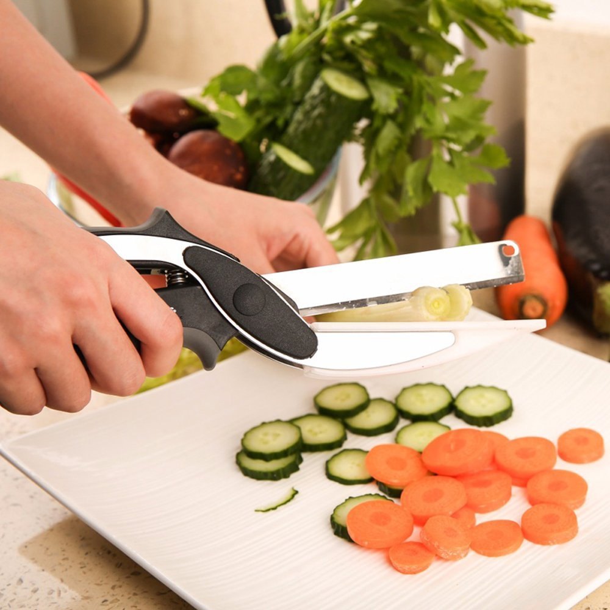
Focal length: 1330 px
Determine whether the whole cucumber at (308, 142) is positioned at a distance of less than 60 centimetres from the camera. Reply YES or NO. NO
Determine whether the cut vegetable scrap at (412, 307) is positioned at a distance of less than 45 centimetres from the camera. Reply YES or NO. NO
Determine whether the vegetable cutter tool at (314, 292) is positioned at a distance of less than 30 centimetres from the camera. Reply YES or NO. NO
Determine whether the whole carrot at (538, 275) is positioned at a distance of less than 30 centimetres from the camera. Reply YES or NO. NO
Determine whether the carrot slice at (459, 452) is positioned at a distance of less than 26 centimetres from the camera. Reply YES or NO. NO
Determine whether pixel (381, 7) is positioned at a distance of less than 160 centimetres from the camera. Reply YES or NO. YES
